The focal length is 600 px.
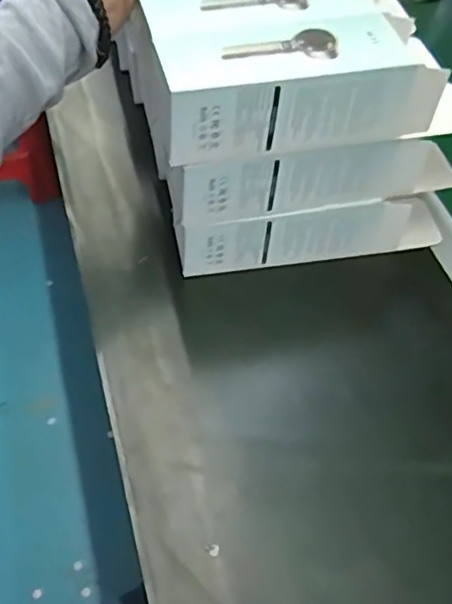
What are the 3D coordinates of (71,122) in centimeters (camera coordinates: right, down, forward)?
(-15.9, -18.3, 61.8)

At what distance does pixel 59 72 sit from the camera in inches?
14.98

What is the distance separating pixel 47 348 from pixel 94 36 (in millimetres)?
964

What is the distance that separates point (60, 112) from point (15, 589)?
2.679 feet

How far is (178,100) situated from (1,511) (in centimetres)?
95.6

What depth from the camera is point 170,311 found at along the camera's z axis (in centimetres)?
49.4

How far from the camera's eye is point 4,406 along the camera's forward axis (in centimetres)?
118.3

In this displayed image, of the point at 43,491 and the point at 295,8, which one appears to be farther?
the point at 43,491

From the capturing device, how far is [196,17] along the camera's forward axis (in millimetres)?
416

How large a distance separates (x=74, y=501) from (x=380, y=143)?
0.907 m

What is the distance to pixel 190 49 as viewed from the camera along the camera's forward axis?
391 millimetres

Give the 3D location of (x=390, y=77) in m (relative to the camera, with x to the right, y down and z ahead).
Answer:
(0.106, -0.145, 0.401)

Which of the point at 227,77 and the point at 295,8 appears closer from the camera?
the point at 227,77

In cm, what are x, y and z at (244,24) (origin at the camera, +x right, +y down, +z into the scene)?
(1.2, -18.5, 41.3)

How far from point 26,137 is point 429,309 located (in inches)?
47.14

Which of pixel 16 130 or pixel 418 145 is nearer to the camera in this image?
pixel 16 130

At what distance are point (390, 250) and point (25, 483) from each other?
869 mm

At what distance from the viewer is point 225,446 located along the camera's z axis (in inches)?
16.69

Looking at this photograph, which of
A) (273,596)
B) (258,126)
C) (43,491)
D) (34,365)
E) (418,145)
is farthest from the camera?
(34,365)

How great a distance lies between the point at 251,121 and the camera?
0.396 meters

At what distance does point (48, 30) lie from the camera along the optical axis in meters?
0.372

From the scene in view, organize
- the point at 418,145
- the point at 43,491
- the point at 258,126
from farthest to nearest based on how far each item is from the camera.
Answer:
1. the point at 43,491
2. the point at 418,145
3. the point at 258,126

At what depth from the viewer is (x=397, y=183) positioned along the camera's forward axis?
1.592ft
